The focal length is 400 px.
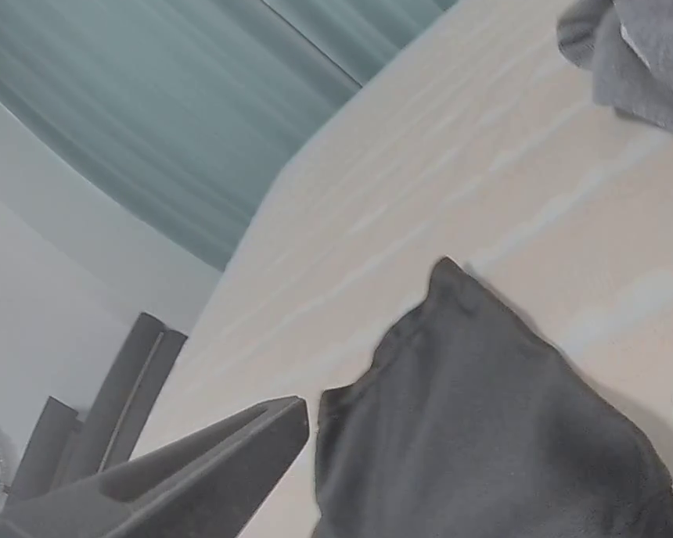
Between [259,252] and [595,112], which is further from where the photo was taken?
[259,252]

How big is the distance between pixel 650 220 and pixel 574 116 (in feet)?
0.368

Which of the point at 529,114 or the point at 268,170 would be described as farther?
the point at 268,170

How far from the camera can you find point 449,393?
182 mm

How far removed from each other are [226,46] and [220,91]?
209 millimetres

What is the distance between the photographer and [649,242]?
0.131m

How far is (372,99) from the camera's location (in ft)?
2.714

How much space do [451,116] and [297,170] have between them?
71.6cm

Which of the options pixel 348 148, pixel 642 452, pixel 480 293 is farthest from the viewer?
pixel 348 148

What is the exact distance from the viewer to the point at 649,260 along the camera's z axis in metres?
0.127

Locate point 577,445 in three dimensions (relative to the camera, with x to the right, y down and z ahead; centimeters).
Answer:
(7.4, 6.2, 11.4)

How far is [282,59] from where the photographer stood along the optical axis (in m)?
1.452

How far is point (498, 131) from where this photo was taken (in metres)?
0.285

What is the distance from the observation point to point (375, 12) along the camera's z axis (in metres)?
1.213

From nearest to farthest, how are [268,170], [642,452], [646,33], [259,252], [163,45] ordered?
1. [642,452]
2. [646,33]
3. [259,252]
4. [163,45]
5. [268,170]

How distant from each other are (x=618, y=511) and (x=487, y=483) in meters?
0.055

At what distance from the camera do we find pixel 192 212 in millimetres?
2285

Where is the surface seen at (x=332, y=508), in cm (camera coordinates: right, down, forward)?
(-0.9, 12.7, 21.0)

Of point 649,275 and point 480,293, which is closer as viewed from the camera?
point 649,275

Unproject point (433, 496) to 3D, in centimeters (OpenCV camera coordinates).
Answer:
(3.5, 9.8, 16.1)

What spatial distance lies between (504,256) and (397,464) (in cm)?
12.1

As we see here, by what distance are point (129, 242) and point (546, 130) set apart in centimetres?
256.5

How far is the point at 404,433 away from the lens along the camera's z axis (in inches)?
7.72
